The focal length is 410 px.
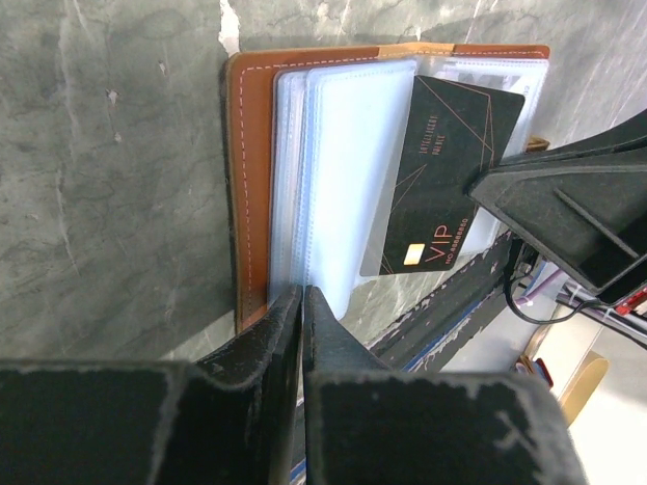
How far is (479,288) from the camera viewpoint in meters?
0.352

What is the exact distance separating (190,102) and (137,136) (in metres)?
0.016

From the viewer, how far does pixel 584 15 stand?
262mm

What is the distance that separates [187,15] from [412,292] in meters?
0.204

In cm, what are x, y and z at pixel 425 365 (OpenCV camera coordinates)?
(8.0, 9.7, 31.9)

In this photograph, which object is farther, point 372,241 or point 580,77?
point 580,77

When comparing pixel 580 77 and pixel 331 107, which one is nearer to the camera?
pixel 331 107

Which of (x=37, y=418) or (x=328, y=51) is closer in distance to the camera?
(x=37, y=418)

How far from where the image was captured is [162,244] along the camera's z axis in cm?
11.5

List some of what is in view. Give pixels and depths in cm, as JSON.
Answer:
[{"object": "card holder", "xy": [253, 181], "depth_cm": 12.1}]

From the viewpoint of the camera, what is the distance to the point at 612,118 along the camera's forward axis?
17.57 inches

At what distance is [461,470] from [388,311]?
21.8cm

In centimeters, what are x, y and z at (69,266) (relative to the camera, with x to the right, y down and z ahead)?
(-6.3, 0.6, 9.9)

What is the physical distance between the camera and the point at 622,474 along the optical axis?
34.38 inches

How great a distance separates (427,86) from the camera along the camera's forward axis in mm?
147

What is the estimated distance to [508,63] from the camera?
0.162 meters

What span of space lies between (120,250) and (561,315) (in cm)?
89.4

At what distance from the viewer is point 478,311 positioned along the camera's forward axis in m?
0.366
